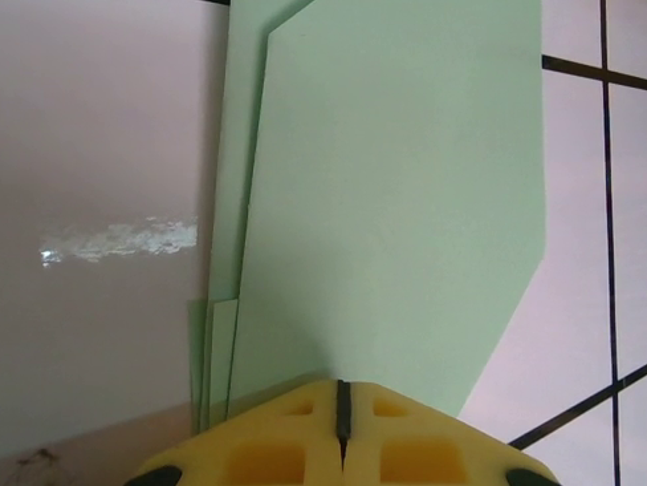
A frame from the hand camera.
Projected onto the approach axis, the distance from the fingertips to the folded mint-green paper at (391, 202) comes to 0.027 meters.
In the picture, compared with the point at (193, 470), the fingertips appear higher.
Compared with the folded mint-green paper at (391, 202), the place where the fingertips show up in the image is lower.
